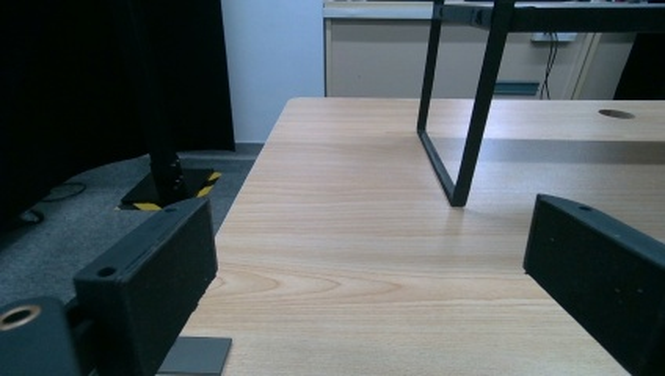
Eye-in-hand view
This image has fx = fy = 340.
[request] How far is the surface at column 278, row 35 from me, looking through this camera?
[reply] 153 cm
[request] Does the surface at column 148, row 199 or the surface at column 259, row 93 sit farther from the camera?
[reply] The surface at column 259, row 93
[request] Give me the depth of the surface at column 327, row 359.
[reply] 17 cm
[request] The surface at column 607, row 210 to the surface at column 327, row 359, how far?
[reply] 29 cm
